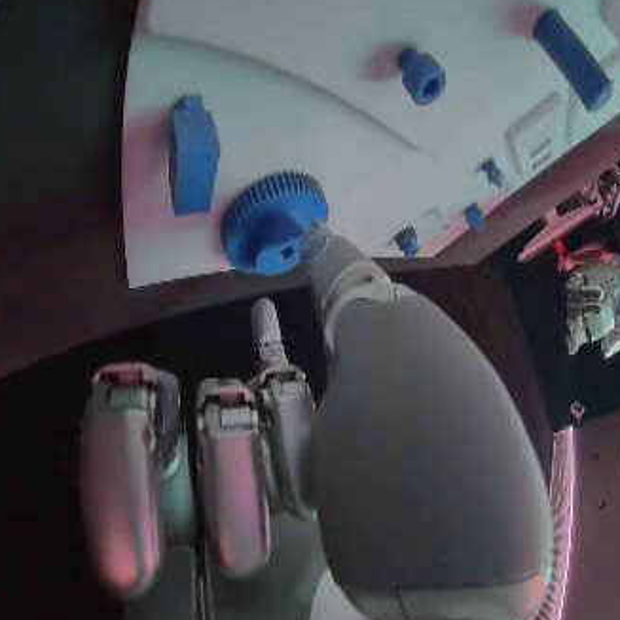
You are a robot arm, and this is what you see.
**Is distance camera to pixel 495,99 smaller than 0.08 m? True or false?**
False

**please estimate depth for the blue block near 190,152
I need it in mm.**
60

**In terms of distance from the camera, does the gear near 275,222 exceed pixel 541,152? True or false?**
False

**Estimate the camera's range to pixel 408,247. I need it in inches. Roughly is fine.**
9

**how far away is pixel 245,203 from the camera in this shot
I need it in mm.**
113

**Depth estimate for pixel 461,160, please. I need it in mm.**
163

